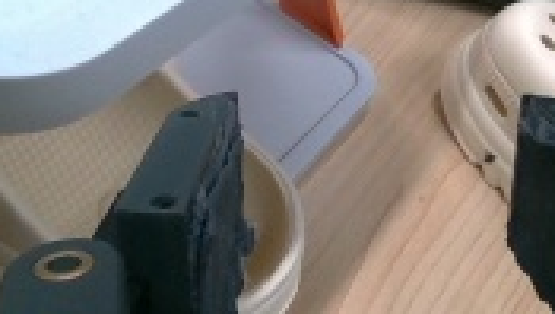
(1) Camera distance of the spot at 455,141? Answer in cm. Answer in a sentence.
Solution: It's about 35 cm away.
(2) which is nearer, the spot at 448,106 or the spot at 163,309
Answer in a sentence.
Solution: The spot at 163,309 sits closer.
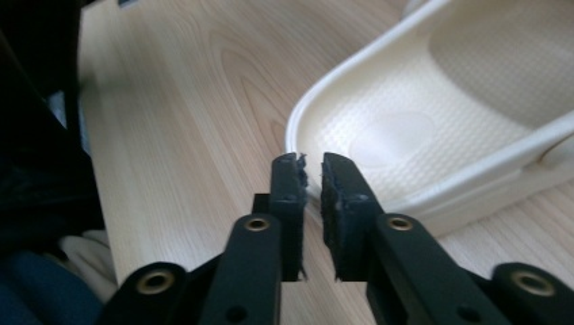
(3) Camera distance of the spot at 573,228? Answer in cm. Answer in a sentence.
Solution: It's about 13 cm away.
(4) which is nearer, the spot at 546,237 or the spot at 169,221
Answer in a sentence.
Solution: The spot at 546,237 sits closer.
